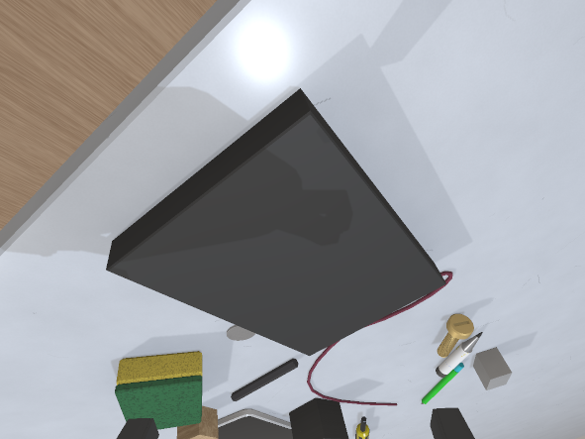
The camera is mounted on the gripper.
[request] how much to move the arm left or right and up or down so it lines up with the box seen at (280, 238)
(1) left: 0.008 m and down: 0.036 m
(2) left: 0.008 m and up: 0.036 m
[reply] (2) left: 0.008 m and up: 0.036 m
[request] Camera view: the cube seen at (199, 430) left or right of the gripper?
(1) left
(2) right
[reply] (1) left
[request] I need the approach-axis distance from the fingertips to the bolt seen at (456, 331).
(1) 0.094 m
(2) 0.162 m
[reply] (2) 0.162 m
